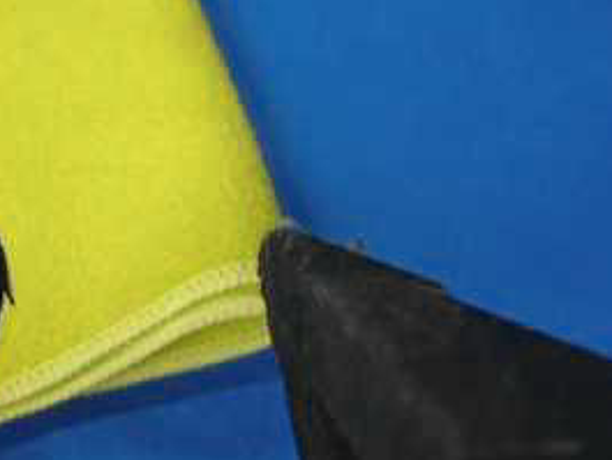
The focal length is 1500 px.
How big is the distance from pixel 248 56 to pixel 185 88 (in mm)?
34

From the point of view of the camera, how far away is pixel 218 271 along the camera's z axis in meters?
0.364

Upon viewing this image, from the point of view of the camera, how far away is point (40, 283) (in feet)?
1.237

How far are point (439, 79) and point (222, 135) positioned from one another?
70 mm

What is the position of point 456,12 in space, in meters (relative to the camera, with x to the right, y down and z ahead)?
(0.044, -0.064, 0.445)

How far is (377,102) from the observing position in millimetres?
426

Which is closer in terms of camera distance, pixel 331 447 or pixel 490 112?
pixel 331 447

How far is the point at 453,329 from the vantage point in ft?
0.377

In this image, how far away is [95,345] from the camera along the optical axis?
0.363 m

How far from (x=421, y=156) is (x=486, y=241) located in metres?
0.033

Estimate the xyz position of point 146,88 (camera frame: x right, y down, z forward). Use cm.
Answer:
(-4.4, -3.9, 41.0)

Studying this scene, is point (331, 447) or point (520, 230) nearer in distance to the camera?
point (331, 447)

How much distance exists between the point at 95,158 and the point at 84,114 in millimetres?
16

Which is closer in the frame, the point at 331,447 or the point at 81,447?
the point at 331,447

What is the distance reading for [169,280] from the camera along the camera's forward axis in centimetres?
37.0

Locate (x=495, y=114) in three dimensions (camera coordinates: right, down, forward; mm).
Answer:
(52, -32, 422)

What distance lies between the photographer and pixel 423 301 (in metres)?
0.123

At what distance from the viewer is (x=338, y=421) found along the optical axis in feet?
0.416

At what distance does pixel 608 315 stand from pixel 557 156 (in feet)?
0.170

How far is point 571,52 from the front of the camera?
43.5 centimetres

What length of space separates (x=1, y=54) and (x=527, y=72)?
149 mm
